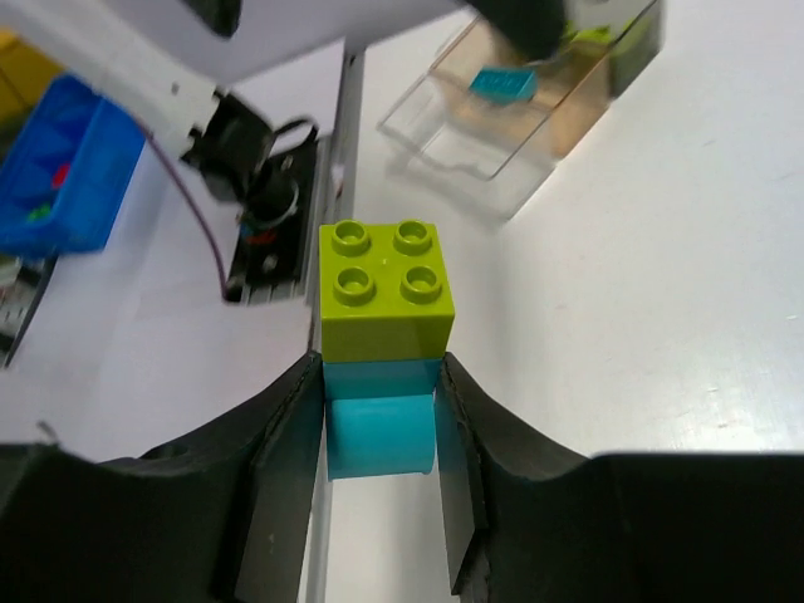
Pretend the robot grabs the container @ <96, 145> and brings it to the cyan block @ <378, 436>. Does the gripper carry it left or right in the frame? right
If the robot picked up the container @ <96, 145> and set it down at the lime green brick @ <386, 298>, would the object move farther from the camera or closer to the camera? closer
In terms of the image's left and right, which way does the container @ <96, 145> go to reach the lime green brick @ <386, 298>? right
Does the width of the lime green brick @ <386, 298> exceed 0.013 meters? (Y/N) Y
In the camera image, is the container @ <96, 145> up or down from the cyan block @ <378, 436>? up
